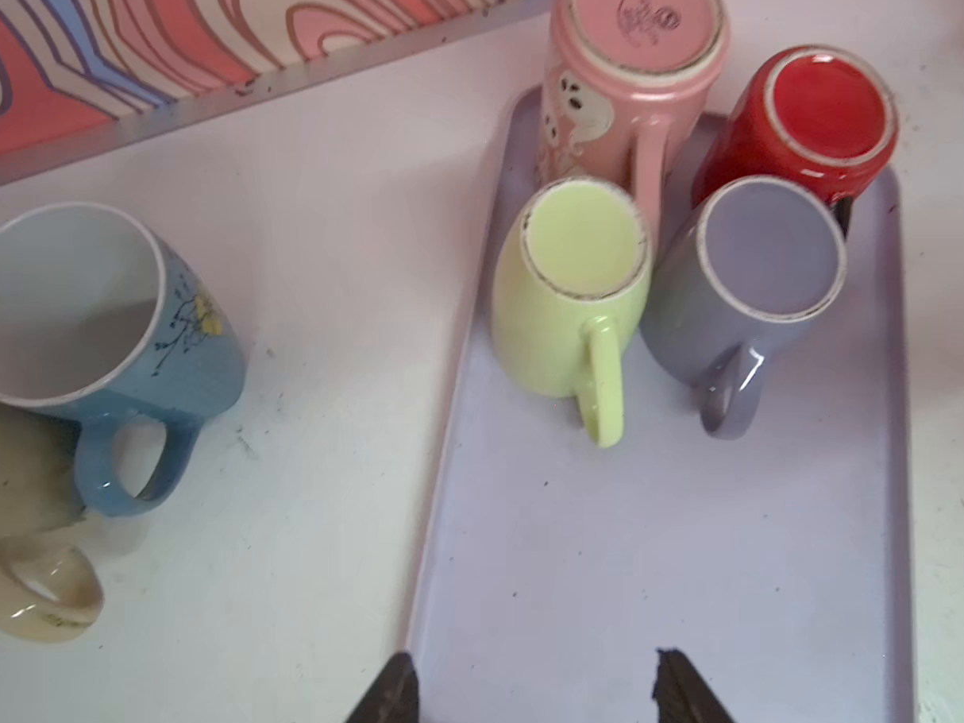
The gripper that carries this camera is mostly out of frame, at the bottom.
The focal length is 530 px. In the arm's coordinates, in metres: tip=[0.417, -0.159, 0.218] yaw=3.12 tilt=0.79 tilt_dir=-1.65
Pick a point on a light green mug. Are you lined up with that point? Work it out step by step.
Light green mug: pixel (576, 260)
Spot straight below the gripper: (506, 612)
Error right in the image ≈ 0.025 m
Error up in the image ≈ 0.138 m
Image right, in the arm's axes = (cos(yaw), sin(yaw)) = (cos(3.12), sin(3.12)) = (-1.000, 0.022)
Image up, in the arm's axes = (-sin(yaw), cos(yaw)) = (-0.022, -1.000)
Move = error right · image right + error up · image up = 0.025 · (-1.000, 0.022) + 0.138 · (-0.022, -1.000) = (-0.028, -0.137) m
Goal = tip + move = (0.417, -0.159) + (-0.028, -0.137) = (0.389, -0.296) m
Length of the move = √((-0.028)² + (-0.137)²) = 0.140 m
Lined up (within 0.02 m)? 0.140 ≥ 0.02, so no
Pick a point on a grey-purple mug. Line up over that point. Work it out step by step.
Grey-purple mug: pixel (750, 267)
Spot straight below the gripper: (506, 612)
Error right in the image ≈ 0.112 m
Error up in the image ≈ 0.147 m
Image right, in the arm's axes = (cos(yaw), sin(yaw)) = (cos(3.12), sin(3.12)) = (-1.000, 0.022)
Image up, in the arm's axes = (-sin(yaw), cos(yaw)) = (-0.022, -1.000)
Move = error right · image right + error up · image up = 0.112 · (-1.000, 0.022) + 0.147 · (-0.022, -1.000) = (-0.115, -0.145) m
Goal = tip + move = (0.417, -0.159) + (-0.115, -0.145) = (0.302, -0.304) m
Length of the move = √((-0.115)² + (-0.145)²) = 0.185 m
Lined up already (within 0.02 m)? 0.185 ≥ 0.02, so no
